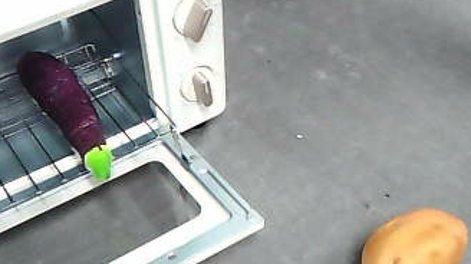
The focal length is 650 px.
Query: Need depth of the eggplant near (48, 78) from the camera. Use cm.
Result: 57.3 centimeters
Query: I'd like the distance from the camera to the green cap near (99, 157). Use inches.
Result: 21.0 inches
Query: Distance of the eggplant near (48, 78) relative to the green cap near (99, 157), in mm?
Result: 98 millimeters
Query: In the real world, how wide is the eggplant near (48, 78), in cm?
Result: 3.6 centimeters
